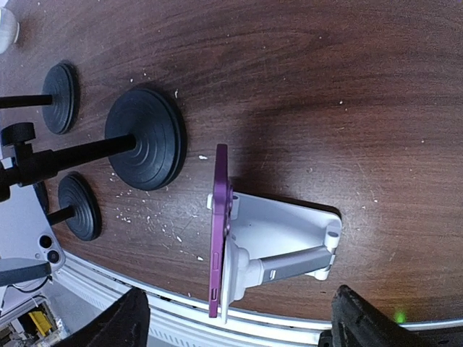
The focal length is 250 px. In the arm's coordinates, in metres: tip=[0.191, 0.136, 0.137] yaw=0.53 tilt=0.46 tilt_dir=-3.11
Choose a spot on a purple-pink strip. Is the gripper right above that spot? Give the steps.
Purple-pink strip: pixel (219, 231)
Spot straight below the gripper: (295, 209)
Error right in the picture ~ -0.027 m
Error up in the picture ~ 0.013 m (measured parallel to the ground, though from here the point appears below the landing spot)
Picture right, in the arm's axes = (cos(yaw), sin(yaw)) = (cos(0.53), sin(0.53)) = (0.863, 0.506)
Picture up, in the arm's axes = (-sin(yaw), cos(yaw)) = (-0.506, 0.863)
Move = error right * picture right + error up * picture up = -0.027 * (0.863, 0.506) + 0.013 * (-0.506, 0.863) = (-0.030, -0.002) m
New position = tip + move = (0.191, 0.136) + (-0.030, -0.002) = (0.161, 0.134) m
Length of the move = sqrt((-0.030)**2 + (-0.002)**2) = 0.030 m
Lined up (within 0.02 m)? 0.030 >= 0.02, so no
